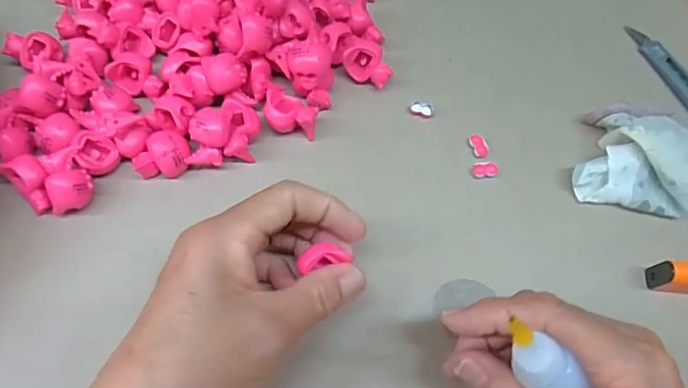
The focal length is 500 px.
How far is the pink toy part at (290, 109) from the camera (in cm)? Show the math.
Edge pixels: (263, 106), (315, 119)
True size: about 3.3 cm
Size in the image = sqrt((315 - 263)^2 + (119 - 106)^2) = 54 px
Distance = focal length * true size / size in the image = 500 * 3.3 / 54 = 30.6 cm
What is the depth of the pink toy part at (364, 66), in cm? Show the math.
Edge pixels: (342, 57), (391, 71)
True size: about 3.3 cm
Size in the image = sqrt((391 - 342)^2 + (71 - 57)^2) = 51 px
Distance = focal length * true size / size in the image = 500 * 3.3 / 51 = 32.4 cm
